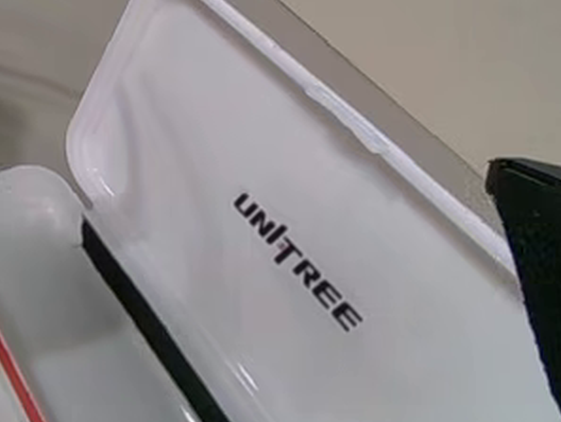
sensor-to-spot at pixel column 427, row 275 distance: 7.9 inches.
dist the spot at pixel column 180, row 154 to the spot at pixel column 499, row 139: 8.6 inches.
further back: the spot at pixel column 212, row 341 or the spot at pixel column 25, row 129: The spot at pixel column 25, row 129.
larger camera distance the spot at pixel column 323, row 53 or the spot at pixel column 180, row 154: The spot at pixel column 323, row 53.
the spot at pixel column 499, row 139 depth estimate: 16.2 inches.
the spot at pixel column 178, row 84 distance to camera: 9.9 inches.
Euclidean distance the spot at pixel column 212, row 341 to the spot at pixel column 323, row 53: 9.5 inches.
